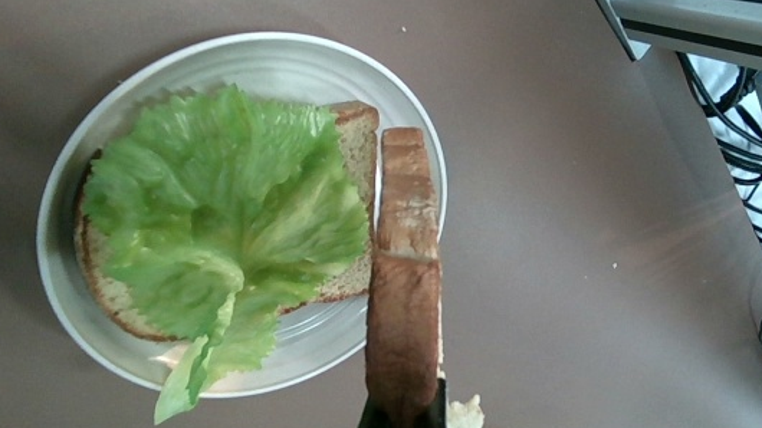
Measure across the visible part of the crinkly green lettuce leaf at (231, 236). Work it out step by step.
Real span ≈ 11.4 cm
Edges: (114, 277), (357, 193)
Apparent span = √((357 - 114)² + (277 - 193)²) = 257 px
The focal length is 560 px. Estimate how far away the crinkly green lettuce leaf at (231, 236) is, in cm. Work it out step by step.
Distance = focal length · real span / apparent span = 560 · 11.4 / 257 = 24.8 cm
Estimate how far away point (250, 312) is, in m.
0.284
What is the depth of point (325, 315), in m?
0.338
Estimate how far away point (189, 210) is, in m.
0.249
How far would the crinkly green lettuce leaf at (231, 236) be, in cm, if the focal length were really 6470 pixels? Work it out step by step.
Distance = focal length · real span / apparent span = 6470 · 11.4 / 257 = 287.0 cm
